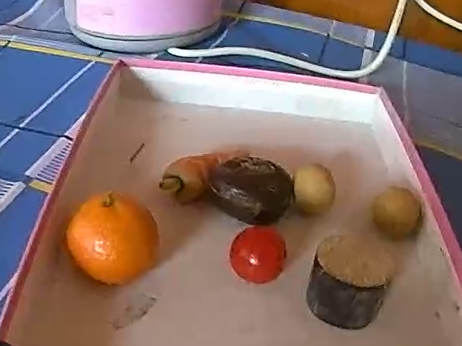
Were the wrist camera rolled upside down about its lens axis, would the red tomato seen at x=259, y=254 show up to the left or right of the big orange seen at x=112, y=237?
a: left b: right
Answer: a
Would someone who claims the big orange seen at x=112, y=237 lies left of the image centre be mistaken?
a: no b: yes
Answer: a
